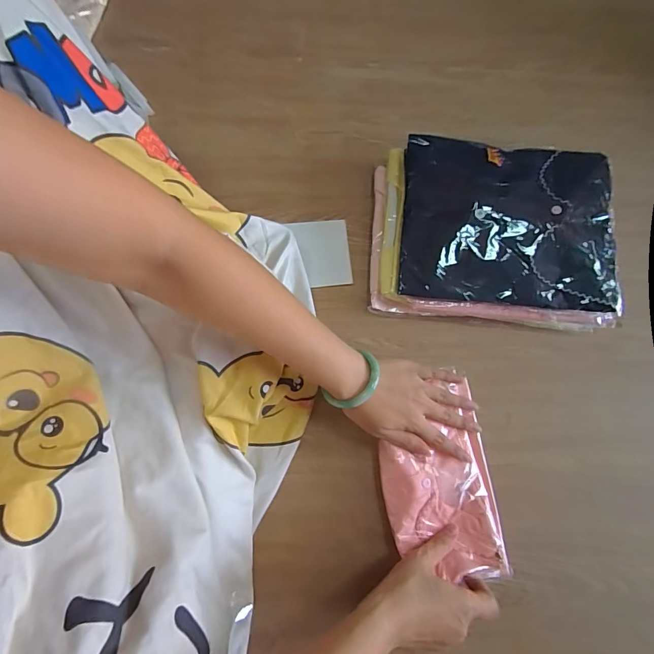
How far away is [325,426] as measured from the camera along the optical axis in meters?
0.48

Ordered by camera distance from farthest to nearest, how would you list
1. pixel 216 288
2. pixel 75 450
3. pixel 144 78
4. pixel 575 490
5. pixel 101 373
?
pixel 144 78 → pixel 575 490 → pixel 101 373 → pixel 75 450 → pixel 216 288

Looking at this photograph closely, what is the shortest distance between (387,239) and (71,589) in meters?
0.47

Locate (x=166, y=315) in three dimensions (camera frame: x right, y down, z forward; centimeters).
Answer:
(-17.0, -1.2, 41.2)

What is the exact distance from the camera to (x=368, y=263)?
542mm

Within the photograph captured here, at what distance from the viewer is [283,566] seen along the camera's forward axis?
0.44 metres

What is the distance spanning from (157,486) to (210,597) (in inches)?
4.40

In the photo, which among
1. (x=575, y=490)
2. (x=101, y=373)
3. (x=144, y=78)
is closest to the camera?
(x=101, y=373)

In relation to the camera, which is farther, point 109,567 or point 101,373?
point 101,373

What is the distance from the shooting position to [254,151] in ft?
1.94

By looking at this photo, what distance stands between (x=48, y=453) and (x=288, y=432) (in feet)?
0.77

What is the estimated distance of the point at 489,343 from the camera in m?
0.51

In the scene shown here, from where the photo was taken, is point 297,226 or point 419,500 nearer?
point 419,500

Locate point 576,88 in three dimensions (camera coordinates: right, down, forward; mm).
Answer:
(406, -388, 632)

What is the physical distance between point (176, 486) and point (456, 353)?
1.194 ft

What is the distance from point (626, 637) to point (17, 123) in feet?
2.31

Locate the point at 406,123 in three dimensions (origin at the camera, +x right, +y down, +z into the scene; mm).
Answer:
(125, -319, 609)

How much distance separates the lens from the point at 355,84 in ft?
2.04

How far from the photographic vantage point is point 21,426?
348 mm

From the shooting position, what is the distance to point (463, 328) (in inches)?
20.36

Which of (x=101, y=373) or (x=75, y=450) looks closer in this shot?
(x=75, y=450)

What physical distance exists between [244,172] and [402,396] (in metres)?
0.40

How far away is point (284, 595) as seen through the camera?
1.415 feet
